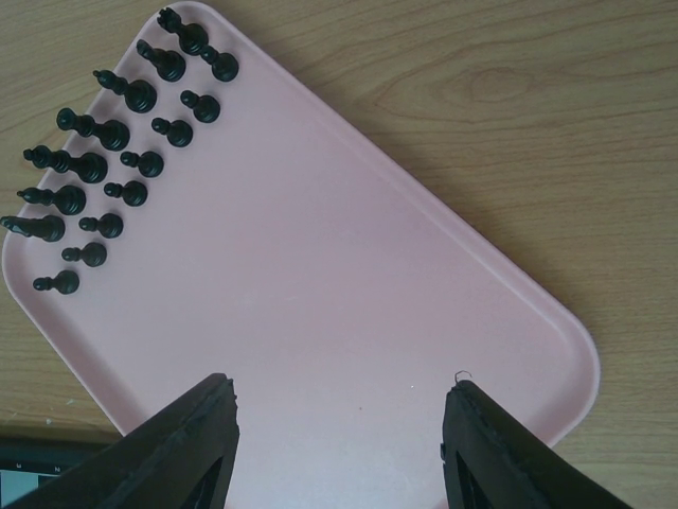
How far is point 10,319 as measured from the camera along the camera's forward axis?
28.7 centimetres

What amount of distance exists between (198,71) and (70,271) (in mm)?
152

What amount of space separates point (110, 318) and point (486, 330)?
0.22 metres

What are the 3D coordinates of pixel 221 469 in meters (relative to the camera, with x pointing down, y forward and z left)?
(0.048, 0.091, 0.026)

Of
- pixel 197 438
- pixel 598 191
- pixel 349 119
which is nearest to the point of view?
pixel 197 438

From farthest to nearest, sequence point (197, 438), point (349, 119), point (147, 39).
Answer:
point (147, 39)
point (349, 119)
point (197, 438)

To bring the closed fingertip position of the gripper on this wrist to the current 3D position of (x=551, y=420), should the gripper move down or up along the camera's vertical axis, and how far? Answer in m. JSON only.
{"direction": "down", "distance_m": 0.043}

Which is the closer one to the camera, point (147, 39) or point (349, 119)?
point (349, 119)

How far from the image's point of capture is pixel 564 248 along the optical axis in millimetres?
194

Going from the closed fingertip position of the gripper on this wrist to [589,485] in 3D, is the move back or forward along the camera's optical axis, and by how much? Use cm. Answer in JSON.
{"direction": "back", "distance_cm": 4.1}

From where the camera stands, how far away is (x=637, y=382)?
0.609 ft

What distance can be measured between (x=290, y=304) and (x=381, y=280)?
0.172 ft

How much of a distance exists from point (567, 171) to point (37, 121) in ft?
1.08

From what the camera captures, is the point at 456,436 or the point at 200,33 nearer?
the point at 456,436

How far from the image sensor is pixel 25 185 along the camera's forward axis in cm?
28.3

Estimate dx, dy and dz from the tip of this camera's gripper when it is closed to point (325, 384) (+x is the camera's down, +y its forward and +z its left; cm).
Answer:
(3.6, 12.8, 0.9)

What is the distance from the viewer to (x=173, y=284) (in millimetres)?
248

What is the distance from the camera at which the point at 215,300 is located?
241 millimetres

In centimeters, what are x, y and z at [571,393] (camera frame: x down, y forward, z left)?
(6.4, 18.8, -10.6)

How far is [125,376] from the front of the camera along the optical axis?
258mm

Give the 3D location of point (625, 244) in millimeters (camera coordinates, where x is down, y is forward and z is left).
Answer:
(-4, 187, -130)

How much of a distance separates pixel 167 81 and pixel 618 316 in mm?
272

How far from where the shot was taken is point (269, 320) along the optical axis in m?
0.23

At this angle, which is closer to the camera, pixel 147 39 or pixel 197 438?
pixel 197 438

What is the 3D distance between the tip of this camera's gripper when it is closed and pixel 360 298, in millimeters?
123

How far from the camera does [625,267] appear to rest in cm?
18.7
